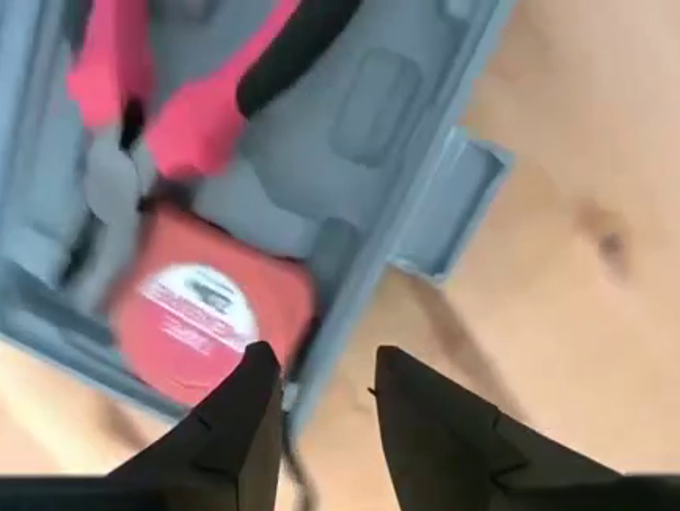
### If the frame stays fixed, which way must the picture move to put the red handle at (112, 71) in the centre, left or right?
Right.

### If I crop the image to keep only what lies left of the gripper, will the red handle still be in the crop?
Yes.

